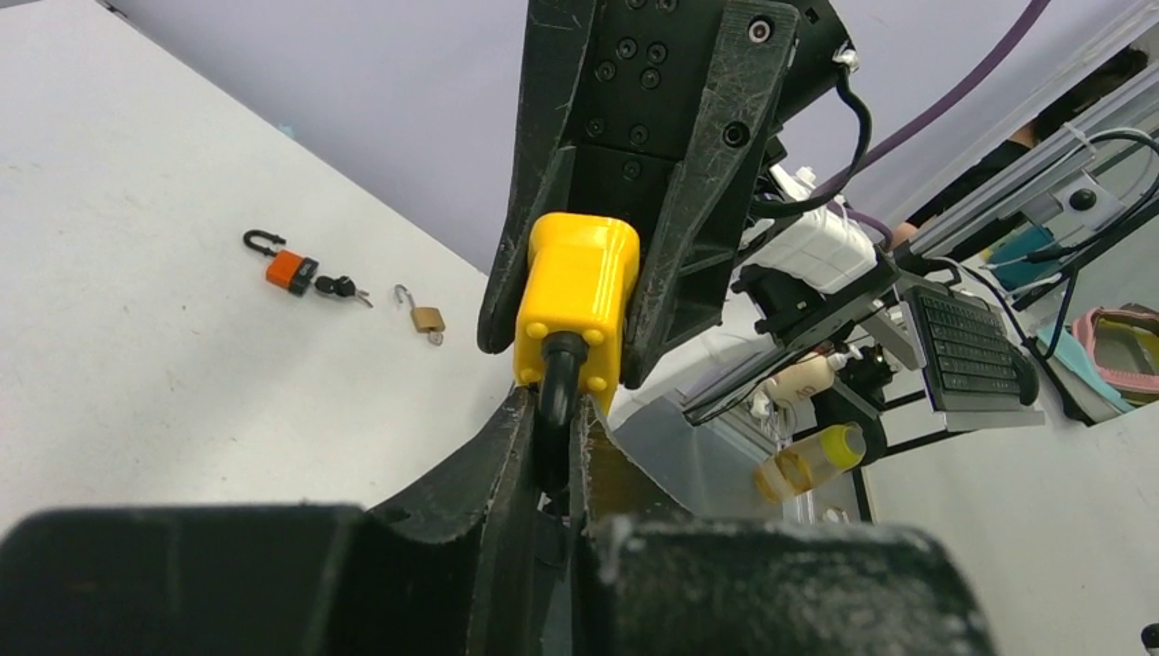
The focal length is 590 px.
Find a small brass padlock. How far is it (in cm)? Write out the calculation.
Position in the image: (424, 315)
Opposite edges: (395, 293), (442, 332)
Apparent size = sqrt((442 - 395)^2 + (332 - 293)^2) = 61 px
Physical size ≈ 7.8 cm
Depth = focal length * physical size / apparent size = 590 * 7.8 / 61 = 75.4 cm
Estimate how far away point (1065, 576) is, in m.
1.940
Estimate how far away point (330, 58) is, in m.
0.768
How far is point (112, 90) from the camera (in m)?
0.663
